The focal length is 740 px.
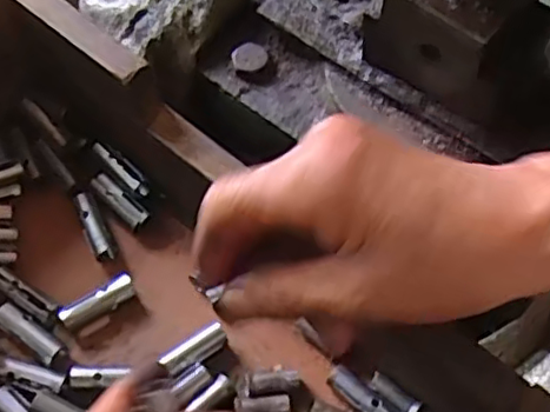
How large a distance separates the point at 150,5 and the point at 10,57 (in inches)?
3.09

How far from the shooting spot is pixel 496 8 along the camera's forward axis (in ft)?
1.013

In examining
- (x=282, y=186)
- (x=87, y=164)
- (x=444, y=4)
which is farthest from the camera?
(x=87, y=164)

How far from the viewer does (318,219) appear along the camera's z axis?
0.797ft

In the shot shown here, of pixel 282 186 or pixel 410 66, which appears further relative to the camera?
pixel 410 66

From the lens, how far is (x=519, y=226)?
0.796ft

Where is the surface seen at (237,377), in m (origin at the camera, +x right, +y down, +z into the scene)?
(-0.018, 0.080, 0.345)

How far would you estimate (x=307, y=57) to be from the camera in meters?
0.388

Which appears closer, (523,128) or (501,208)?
(501,208)

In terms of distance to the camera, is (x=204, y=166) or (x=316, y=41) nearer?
(x=204, y=166)

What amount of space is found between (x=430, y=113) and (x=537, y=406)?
0.145 metres

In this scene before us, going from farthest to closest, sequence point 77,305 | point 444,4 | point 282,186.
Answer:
point 77,305
point 444,4
point 282,186

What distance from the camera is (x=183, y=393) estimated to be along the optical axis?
33.0 cm

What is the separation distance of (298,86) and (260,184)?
0.502 feet

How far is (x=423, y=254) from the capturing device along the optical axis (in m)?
0.240

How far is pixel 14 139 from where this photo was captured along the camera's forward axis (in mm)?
395

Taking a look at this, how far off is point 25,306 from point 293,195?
17.2 cm

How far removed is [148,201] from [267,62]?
9.7 centimetres

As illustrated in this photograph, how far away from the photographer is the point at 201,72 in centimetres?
39.8

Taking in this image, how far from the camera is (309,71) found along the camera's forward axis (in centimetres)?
39.1

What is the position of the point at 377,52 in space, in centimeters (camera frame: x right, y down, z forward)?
(5.0, -7.5, 36.1)

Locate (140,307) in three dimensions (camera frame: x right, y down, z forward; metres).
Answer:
(-0.066, 0.050, 0.362)

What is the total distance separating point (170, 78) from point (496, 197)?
20.7cm
